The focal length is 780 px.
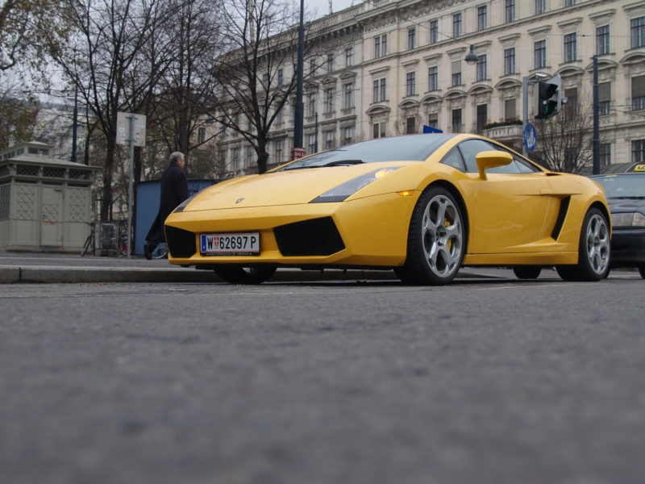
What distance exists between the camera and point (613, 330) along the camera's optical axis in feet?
7.64

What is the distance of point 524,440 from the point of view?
1003 millimetres

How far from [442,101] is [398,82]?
16.9 ft

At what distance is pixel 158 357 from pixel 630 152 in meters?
45.9

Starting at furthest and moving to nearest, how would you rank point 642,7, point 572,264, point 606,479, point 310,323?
1. point 642,7
2. point 572,264
3. point 310,323
4. point 606,479

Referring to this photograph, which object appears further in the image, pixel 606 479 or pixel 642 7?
pixel 642 7

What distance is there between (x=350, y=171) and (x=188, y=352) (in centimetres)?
375

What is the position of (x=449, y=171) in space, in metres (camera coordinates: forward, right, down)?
(5.71, 0.93, -0.52)

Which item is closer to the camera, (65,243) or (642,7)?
(65,243)

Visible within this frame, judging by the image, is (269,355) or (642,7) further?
(642,7)

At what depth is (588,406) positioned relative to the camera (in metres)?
1.21

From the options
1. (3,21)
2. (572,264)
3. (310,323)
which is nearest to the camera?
(310,323)

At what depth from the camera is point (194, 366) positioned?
61.4 inches

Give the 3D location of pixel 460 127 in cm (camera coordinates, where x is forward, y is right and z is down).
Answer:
(5234, 934, -776)

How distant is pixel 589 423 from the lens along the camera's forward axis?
1.10 metres

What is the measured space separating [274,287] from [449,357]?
3596 millimetres

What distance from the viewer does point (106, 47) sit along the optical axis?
2609cm

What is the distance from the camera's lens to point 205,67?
27344 mm

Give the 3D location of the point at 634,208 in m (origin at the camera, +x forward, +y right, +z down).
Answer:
(8.59, 3.45, -0.37)

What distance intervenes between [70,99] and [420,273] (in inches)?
947

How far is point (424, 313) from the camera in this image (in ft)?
9.34

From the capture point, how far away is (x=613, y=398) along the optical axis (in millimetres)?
1280

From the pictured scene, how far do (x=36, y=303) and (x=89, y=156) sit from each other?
138 feet
